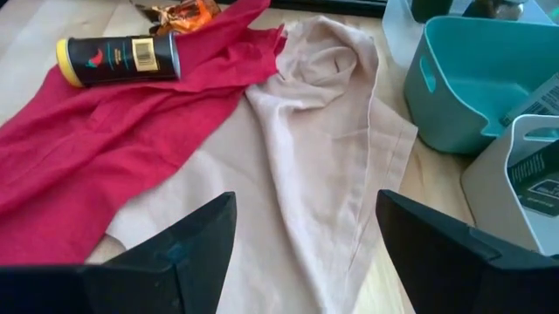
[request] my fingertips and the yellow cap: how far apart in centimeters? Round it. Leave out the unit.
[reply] 29
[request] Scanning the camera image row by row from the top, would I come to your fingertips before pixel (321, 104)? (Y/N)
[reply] N.
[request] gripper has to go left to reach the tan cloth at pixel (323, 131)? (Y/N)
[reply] N.
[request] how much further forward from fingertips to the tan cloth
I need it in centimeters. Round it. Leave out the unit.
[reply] 20
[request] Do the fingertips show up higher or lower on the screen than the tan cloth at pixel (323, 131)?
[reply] Lower.
